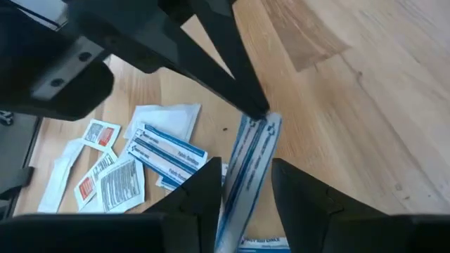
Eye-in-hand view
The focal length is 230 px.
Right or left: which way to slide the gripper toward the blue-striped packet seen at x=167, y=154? Left
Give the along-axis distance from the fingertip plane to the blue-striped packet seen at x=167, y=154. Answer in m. 0.082 m
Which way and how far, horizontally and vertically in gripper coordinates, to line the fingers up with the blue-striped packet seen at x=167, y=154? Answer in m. Left: 0.061 m / down: 0.037 m
